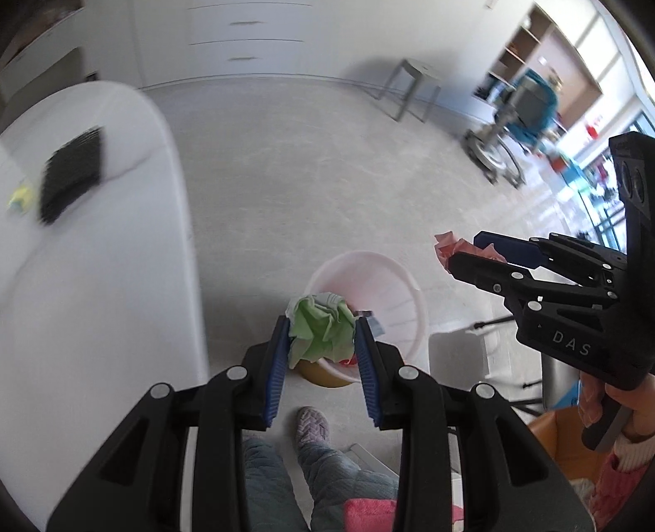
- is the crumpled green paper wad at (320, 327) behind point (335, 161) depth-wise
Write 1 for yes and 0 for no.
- 0
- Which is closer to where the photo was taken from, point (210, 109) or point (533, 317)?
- Point (533, 317)
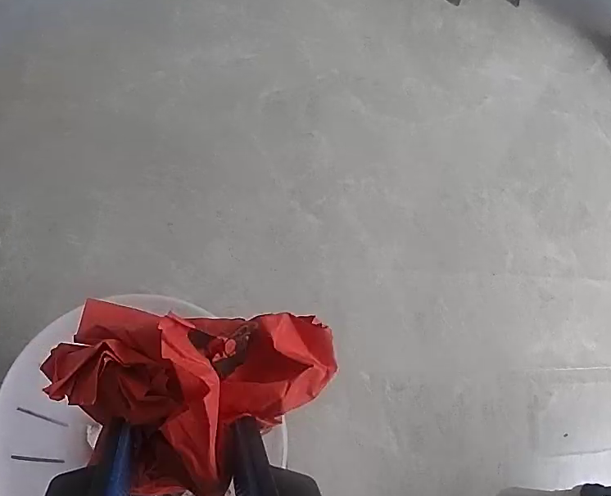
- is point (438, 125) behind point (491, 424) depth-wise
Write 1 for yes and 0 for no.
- 1
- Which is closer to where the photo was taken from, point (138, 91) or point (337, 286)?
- Point (337, 286)
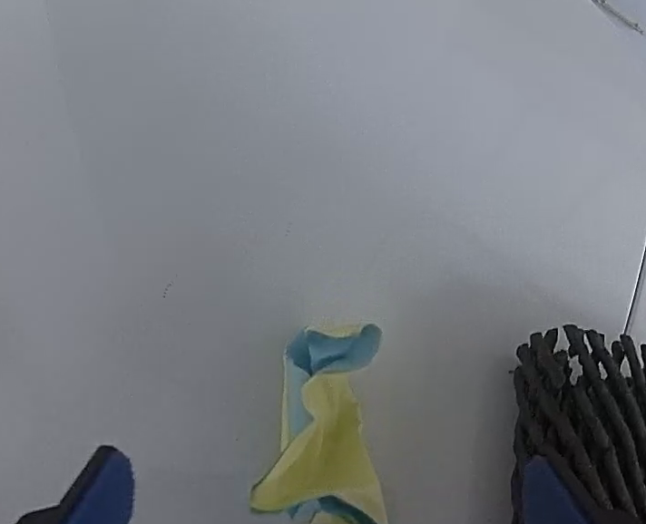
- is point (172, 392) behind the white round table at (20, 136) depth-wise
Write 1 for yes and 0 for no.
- 0
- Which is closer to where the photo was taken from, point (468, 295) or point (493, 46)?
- Point (468, 295)
